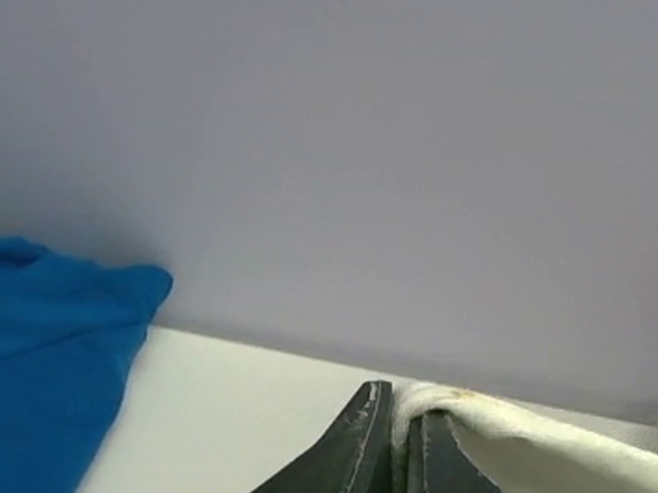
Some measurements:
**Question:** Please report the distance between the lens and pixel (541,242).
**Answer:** 804 millimeters

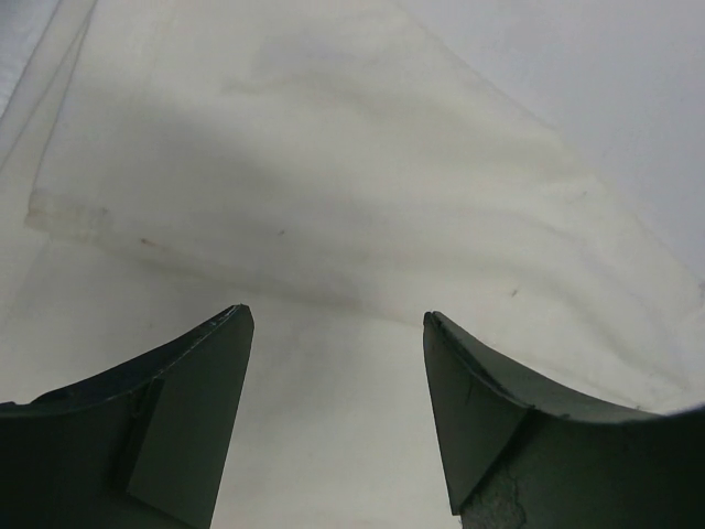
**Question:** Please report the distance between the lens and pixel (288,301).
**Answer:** 187 millimeters

